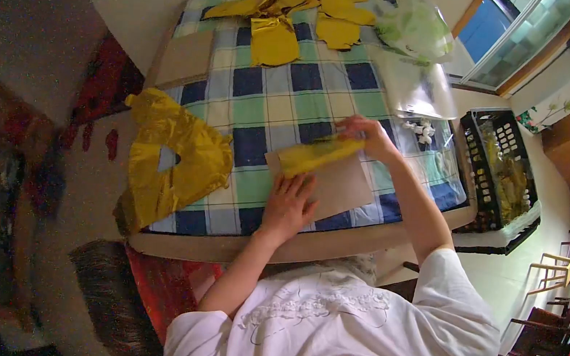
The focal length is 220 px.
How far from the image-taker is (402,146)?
1.541 feet

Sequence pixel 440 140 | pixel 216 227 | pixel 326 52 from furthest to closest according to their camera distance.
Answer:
pixel 326 52, pixel 440 140, pixel 216 227

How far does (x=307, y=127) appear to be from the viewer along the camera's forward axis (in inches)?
19.00

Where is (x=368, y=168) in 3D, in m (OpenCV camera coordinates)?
(0.181, -0.019, 0.463)

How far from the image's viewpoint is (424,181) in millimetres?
455

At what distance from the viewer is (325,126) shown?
1.585ft

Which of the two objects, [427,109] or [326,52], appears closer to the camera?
[427,109]

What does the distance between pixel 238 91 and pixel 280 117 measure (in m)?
0.13

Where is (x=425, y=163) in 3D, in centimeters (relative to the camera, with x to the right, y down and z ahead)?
(33.8, -3.1, 46.3)

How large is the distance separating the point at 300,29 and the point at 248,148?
1.305 ft

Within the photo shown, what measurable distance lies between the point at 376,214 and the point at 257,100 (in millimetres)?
369

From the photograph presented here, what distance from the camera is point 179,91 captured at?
0.51 meters

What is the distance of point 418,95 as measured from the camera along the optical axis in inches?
19.30

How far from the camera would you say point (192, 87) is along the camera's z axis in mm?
509

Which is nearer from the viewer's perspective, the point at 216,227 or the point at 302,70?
the point at 216,227

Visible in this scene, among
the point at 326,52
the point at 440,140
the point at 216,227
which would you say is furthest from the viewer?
the point at 326,52

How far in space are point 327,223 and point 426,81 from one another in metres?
0.49

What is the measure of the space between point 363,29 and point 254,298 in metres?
0.76

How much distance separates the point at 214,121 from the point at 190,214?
217mm

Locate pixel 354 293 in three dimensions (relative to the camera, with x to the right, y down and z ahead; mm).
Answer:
(103, 178, 295)

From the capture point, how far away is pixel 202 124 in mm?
487

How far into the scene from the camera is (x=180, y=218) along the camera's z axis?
43.6 centimetres
